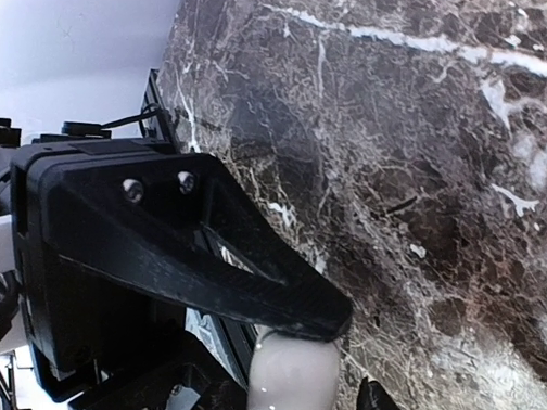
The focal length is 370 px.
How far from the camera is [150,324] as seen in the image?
13.8cm

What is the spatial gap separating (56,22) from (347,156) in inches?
19.68

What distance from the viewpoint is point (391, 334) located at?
150 mm

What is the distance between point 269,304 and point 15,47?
0.58 meters

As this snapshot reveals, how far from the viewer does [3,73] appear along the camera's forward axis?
1.462 ft

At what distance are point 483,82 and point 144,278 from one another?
0.13 meters

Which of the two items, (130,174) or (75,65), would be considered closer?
(130,174)

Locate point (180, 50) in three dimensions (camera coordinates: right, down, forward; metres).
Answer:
(-0.115, -0.189, 0.420)

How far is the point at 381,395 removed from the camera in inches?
3.10

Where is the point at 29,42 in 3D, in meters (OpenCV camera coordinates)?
(-0.364, -0.240, 0.437)

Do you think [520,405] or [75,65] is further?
[75,65]

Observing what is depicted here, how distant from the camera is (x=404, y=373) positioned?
0.14 m

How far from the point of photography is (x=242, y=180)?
0.27 meters

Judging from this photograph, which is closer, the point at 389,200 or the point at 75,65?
the point at 389,200

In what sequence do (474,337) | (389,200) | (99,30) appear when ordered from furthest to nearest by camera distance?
(99,30) → (389,200) → (474,337)

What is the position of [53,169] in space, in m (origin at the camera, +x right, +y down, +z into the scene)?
(-0.057, -0.009, 0.085)

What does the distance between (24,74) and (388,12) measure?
54.7 cm

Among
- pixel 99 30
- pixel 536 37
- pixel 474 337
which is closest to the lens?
pixel 536 37

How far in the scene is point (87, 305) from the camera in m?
0.11

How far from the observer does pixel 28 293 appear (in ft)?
0.33

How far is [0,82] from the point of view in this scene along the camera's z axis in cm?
45.3

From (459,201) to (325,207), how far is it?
0.256 ft

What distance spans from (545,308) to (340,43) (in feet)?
0.51
